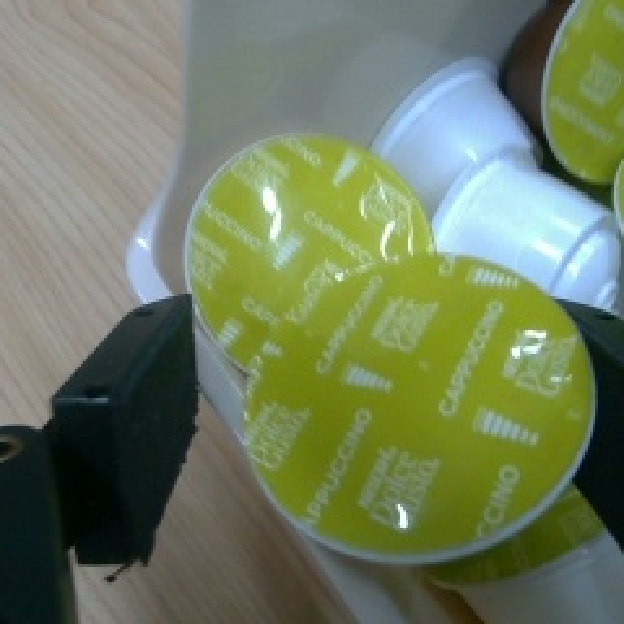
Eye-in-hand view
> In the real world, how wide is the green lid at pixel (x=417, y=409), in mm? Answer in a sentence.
The green lid at pixel (x=417, y=409) is approximately 51 millimeters in width.
